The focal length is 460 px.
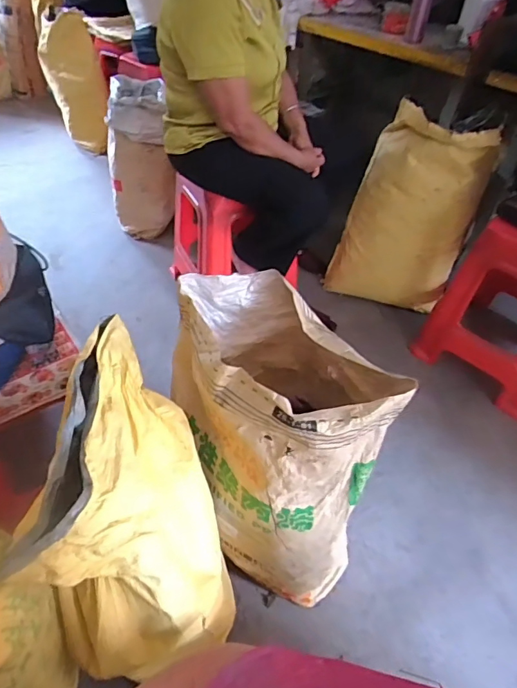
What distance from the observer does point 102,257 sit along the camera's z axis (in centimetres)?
212.6

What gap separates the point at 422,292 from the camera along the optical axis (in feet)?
5.877

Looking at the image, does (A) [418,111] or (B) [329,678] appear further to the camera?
(A) [418,111]

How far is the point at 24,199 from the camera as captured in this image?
98.21 inches

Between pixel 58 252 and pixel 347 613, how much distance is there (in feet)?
6.142

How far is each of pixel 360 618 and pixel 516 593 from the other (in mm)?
380

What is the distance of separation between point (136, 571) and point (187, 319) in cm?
40.2

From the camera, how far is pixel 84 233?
87.32 inches

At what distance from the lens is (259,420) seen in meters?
0.680

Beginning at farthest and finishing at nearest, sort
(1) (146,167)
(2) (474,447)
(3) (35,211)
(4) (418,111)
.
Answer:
(3) (35,211)
(1) (146,167)
(2) (474,447)
(4) (418,111)

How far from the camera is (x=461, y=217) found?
158.9 centimetres

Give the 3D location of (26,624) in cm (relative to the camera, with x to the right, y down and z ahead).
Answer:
(-30.1, 36.4, 58.2)

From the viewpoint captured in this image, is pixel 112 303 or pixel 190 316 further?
pixel 112 303

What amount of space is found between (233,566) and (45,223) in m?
2.008

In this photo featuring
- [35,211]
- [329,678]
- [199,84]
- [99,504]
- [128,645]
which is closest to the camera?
[329,678]

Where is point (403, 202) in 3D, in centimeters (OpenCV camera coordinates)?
(48.5, -47.8, 157.1)

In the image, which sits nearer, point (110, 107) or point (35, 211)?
point (110, 107)

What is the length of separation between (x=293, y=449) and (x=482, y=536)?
80.8 centimetres

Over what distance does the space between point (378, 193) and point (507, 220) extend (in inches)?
16.66

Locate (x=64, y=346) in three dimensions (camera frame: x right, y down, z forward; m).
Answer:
(-0.399, 0.006, 0.923)

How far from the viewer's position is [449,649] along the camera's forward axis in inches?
41.31

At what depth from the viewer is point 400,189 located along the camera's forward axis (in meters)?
1.559

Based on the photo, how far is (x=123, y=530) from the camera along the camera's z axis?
25.54 inches
